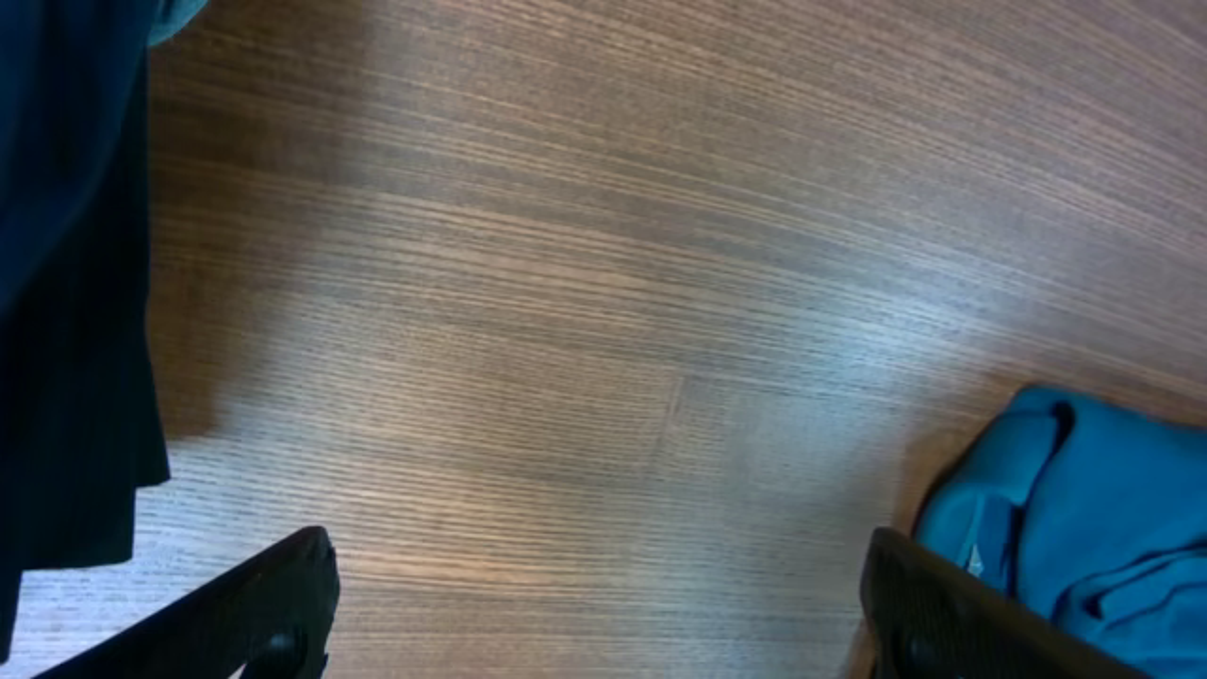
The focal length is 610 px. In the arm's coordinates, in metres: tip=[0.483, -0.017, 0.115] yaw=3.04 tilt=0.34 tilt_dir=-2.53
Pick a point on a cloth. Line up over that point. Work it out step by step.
Cloth: at (1066, 510)
Where the gripper would land: (509, 354)
Offset right in the picture ≈ 0.248 m
Offset up in the picture ≈ -0.081 m
Picture right, in the arm's axes = (cos(yaw), sin(yaw)) = (cos(3.04), sin(3.04)) = (-0.995, 0.101)
Picture up, in the arm's axes = (-sin(yaw), cos(yaw)) = (-0.101, -0.995)
Move = offset right × picture right + offset up × picture up = 0.248 × (-0.995, 0.101) + (-0.081) × (-0.101, -0.995) = (-0.239, 0.106) m
Goal = tip + move = (0.483, -0.017) + (-0.239, 0.106) = (0.244, 0.089) m
Length of the move = √((-0.239)² + 0.106²) = 0.261 m
Already lined up (within 0.02 m)? 0.261 ≥ 0.02, so no
